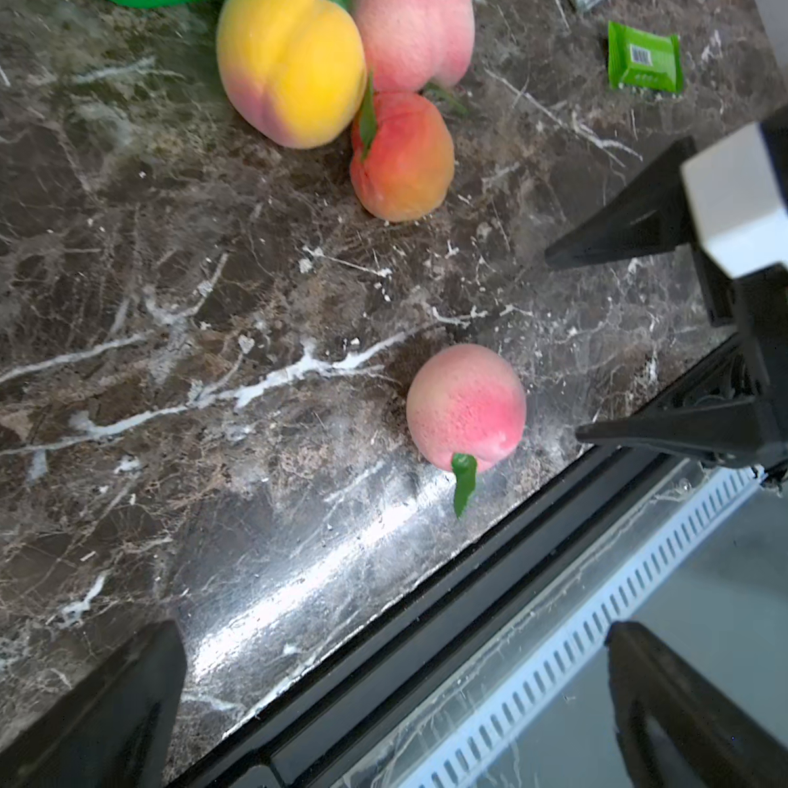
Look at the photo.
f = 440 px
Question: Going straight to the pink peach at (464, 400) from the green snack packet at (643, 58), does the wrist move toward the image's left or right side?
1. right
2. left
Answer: 2

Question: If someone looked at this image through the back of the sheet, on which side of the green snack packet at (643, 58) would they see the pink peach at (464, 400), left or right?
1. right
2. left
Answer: 1

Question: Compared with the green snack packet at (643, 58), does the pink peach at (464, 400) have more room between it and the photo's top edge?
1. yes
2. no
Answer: 1

